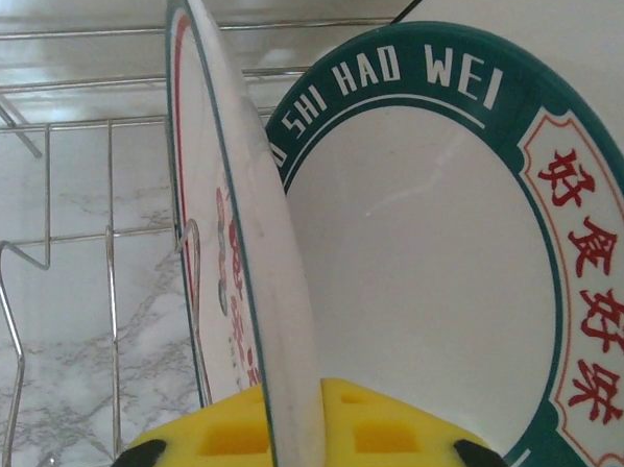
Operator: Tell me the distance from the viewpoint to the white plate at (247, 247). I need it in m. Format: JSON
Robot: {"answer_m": 0.060}
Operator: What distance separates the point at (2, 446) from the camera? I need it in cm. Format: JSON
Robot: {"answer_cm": 19.7}
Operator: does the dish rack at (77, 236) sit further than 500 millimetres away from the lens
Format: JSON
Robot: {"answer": false}
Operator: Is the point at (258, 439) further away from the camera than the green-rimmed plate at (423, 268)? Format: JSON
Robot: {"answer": false}
